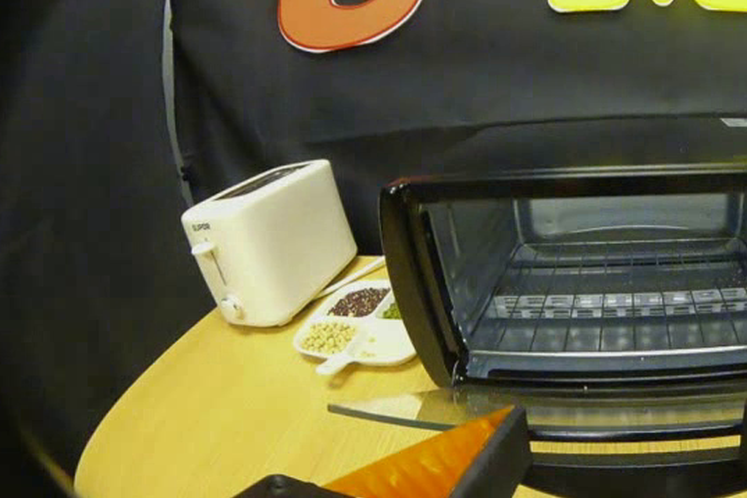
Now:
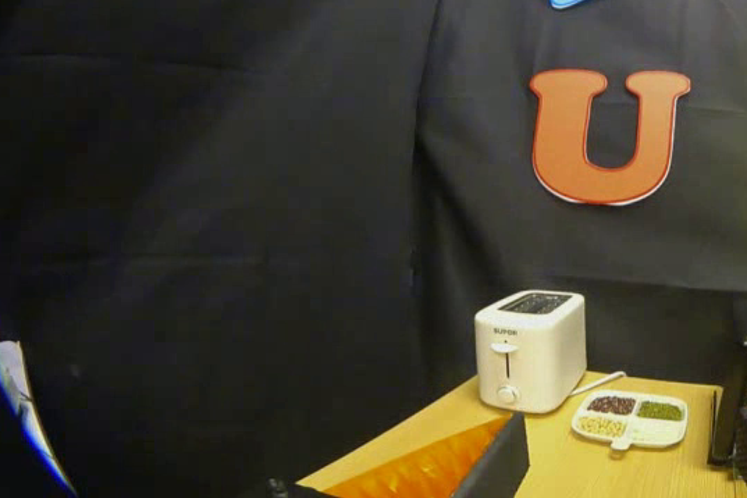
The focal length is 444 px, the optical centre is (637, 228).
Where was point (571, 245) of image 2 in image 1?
[323, 103]
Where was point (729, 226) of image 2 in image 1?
[512, 42]
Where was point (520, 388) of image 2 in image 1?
[241, 297]
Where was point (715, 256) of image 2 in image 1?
[491, 87]
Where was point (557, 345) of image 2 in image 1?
[260, 233]
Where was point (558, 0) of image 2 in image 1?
out of view
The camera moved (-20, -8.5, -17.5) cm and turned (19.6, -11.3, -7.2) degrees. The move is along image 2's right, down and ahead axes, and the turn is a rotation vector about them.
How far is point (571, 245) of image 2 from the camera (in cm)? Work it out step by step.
In image 1: (323, 103)
Lens distortion: too large to triangulate
Depth by eye ≈ 80.1 cm
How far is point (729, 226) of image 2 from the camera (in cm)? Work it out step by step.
In image 1: (512, 42)
Lens distortion: too large to triangulate
Depth by eye ≈ 77.5 cm
